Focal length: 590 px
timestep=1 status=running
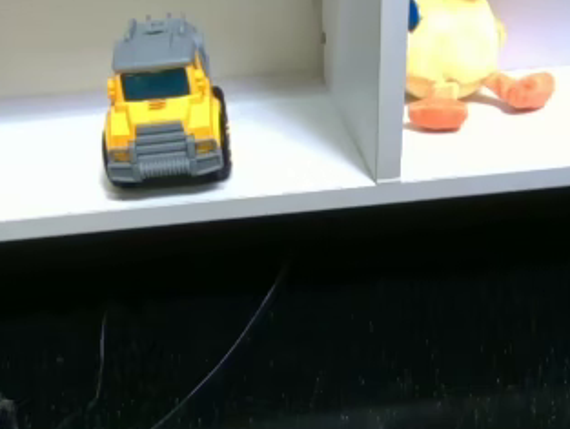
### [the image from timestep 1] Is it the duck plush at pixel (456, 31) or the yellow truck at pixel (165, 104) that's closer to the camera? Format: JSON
{"result": "yellow truck"}

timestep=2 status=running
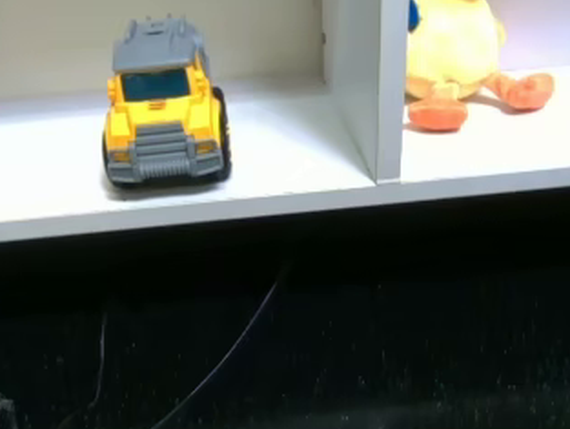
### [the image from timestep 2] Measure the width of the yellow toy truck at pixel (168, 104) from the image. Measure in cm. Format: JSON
{"result_cm": 5.6}

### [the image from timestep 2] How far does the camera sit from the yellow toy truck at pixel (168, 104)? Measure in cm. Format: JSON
{"result_cm": 28.1}

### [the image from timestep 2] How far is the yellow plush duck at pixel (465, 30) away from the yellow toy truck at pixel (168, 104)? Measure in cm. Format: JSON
{"result_cm": 18.6}

